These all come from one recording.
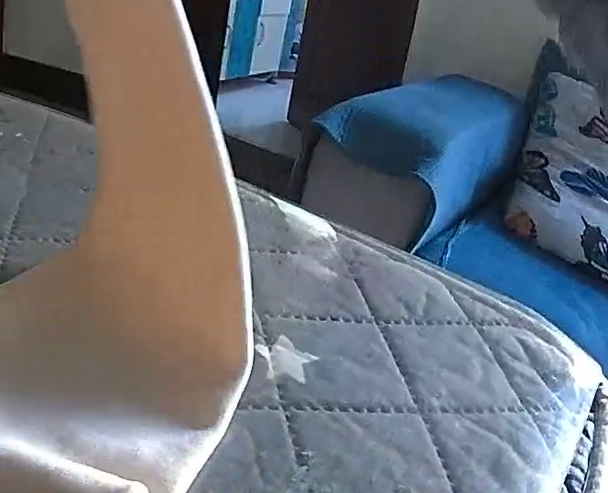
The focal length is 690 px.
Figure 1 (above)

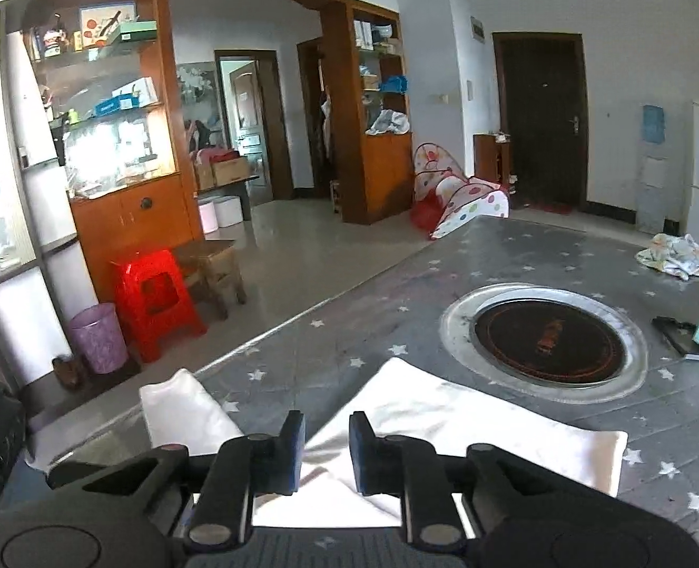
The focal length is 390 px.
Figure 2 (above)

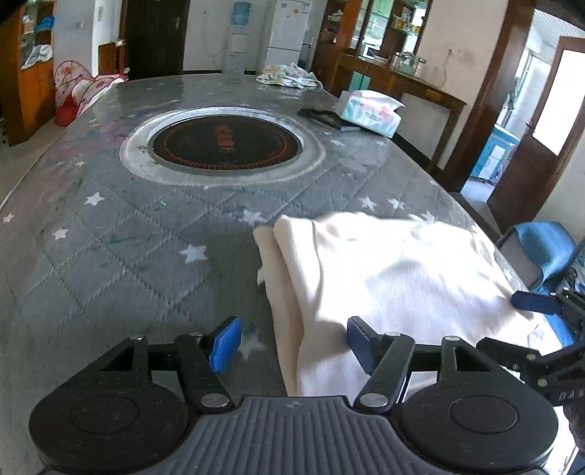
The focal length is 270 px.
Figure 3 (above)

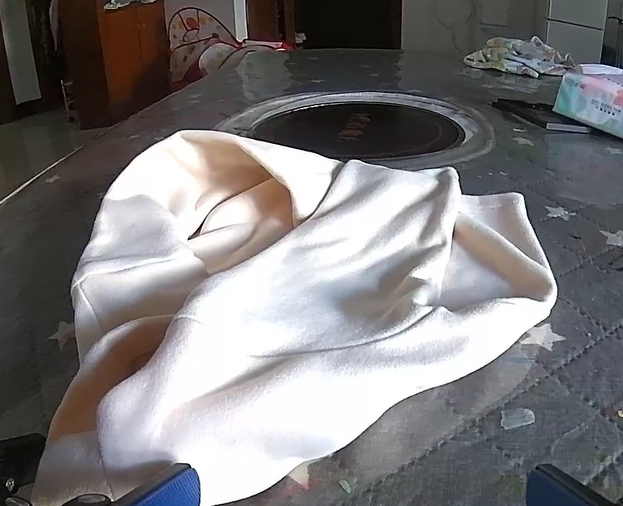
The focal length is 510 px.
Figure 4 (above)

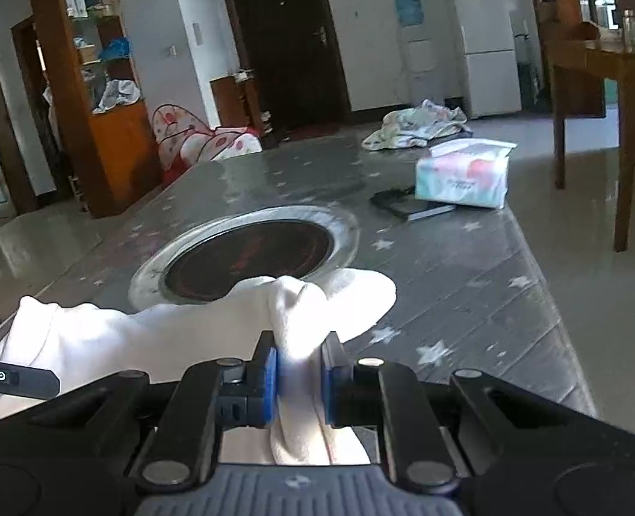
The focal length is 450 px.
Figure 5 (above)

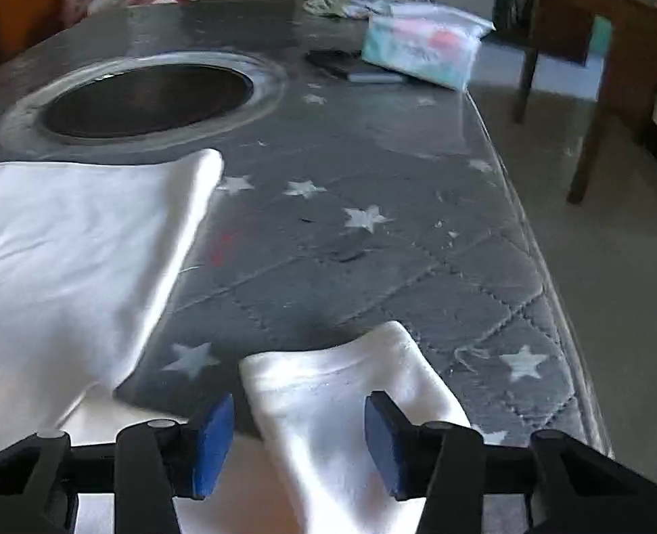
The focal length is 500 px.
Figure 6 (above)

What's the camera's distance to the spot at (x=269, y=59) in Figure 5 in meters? 4.37 m
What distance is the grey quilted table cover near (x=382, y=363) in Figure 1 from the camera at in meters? 0.26 m
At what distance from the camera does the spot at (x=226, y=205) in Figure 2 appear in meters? 4.02 m
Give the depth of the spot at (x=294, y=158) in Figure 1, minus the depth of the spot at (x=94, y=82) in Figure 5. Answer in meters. -0.90 m
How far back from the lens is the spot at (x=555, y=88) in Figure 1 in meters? 1.46 m
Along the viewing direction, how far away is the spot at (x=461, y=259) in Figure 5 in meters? 0.47 m
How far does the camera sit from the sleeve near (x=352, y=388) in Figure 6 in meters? 0.19 m
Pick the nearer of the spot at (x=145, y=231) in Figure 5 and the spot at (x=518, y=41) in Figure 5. the spot at (x=145, y=231) in Figure 5
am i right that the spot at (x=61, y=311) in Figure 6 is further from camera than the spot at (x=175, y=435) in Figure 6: yes
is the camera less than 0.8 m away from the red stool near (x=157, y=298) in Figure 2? no
